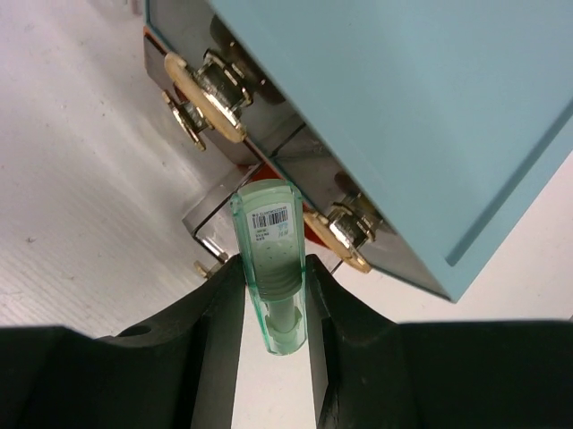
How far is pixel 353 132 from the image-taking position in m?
0.118

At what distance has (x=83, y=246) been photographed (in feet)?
0.729

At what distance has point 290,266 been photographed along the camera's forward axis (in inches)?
5.59

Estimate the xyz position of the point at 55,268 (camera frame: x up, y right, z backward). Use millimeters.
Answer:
(-32, -145, -218)

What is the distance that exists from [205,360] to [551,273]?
0.455m

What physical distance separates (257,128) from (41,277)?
0.170 m

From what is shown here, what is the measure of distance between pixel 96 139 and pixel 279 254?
154 millimetres

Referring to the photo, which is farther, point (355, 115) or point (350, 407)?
point (355, 115)

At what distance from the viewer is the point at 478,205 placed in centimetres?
14.3

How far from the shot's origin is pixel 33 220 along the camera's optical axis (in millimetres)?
211

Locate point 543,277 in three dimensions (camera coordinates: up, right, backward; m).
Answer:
(-0.068, 0.286, -0.392)

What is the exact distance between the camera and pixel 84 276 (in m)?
0.224

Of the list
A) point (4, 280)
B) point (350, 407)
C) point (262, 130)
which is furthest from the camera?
point (4, 280)

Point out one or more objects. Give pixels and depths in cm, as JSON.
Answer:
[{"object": "barcode label", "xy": [272, 222], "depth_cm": 13.4}]

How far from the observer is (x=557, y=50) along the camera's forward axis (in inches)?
5.93

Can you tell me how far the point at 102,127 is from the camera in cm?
21.9

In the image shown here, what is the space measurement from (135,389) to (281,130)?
0.346 ft

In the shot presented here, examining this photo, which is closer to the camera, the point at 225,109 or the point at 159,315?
the point at 159,315
